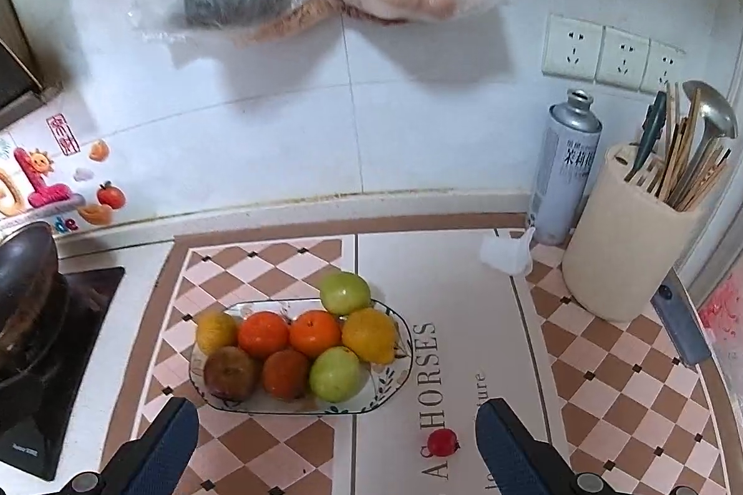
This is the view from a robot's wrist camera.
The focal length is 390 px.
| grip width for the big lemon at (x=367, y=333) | 2.4 in |
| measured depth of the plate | 17.1 in |
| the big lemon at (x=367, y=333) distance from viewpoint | 16.5 in |
